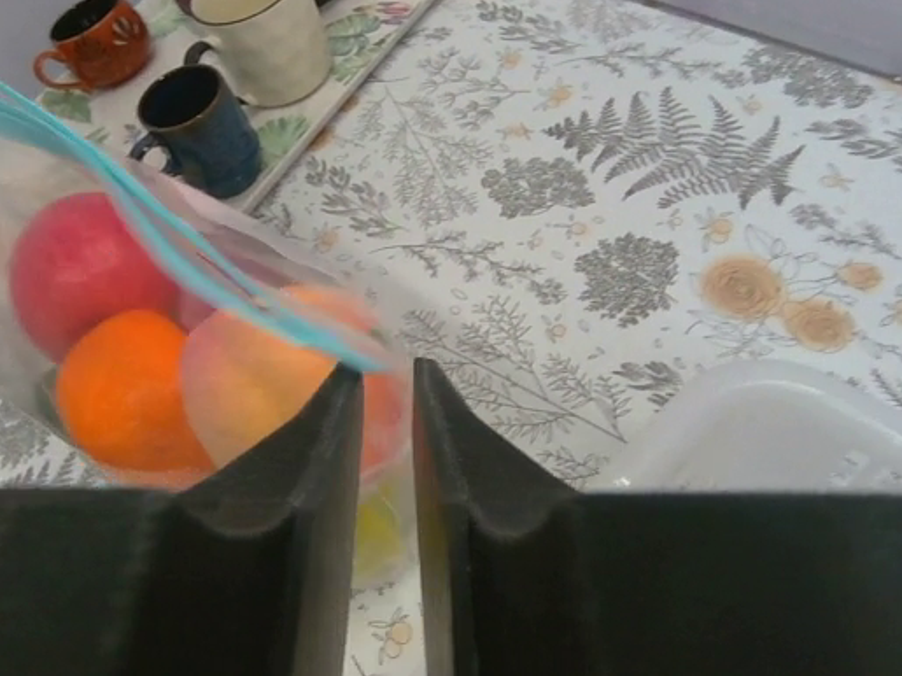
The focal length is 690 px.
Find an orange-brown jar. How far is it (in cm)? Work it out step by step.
Location: (95, 41)
Edges: (67, 11), (113, 88)
Span in the image = sqrt((113 - 67)**2 + (88 - 11)**2) = 90 px
Real span ~ 8.2 cm
Distance from the camera = focal length * real span / span in the image = 690 * 8.2 / 90 = 62.9 cm
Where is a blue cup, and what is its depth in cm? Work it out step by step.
Location: (200, 126)
Edges: (143, 96), (261, 157)
Span in the image = sqrt((261 - 143)**2 + (157 - 96)**2) = 133 px
Real span ~ 9.0 cm
Distance from the camera = focal length * real span / span in the image = 690 * 9.0 / 133 = 46.7 cm
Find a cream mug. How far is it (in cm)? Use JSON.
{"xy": [261, 21], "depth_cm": 48.3}
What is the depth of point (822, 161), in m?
0.40
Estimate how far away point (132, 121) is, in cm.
60.0
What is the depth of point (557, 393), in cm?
36.7
